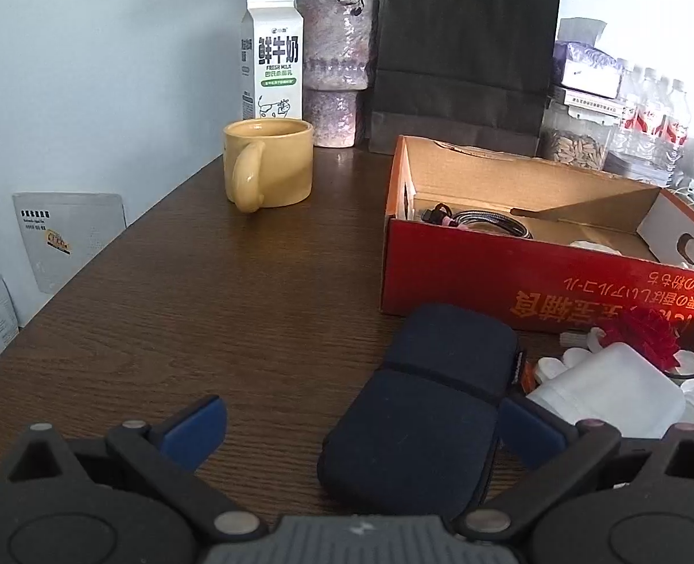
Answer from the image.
closest to cam between the surface at 679,277 and the surface at 0,265?

surface at 679,277

closest to cam between the surface at 511,212 and the surface at 549,475?

surface at 549,475

closest to cam between the surface at 571,435 and the surface at 532,134?

surface at 571,435

What depth would a depth sensor at the camera report for the surface at 563,462, in metres?

0.073

So how far is the surface at 511,212 from the surface at 0,265, in metres?

1.440

